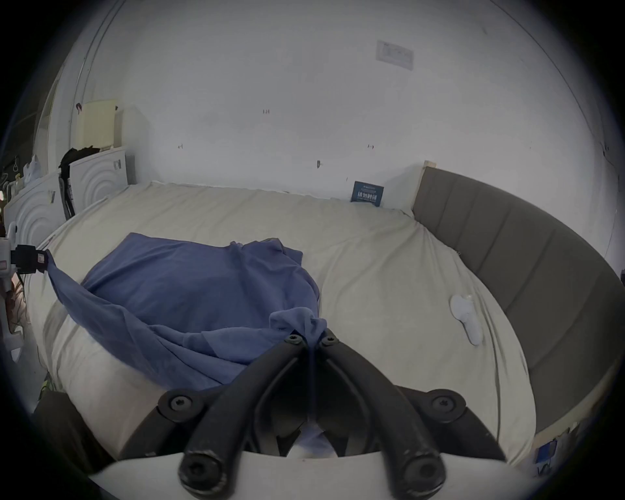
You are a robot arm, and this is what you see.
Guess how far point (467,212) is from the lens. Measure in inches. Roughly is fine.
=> 19 in
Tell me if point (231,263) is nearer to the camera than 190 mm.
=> no
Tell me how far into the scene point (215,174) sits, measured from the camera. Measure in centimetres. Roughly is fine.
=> 105 cm
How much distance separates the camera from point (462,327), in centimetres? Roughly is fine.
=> 29 cm
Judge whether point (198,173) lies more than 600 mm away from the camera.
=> yes
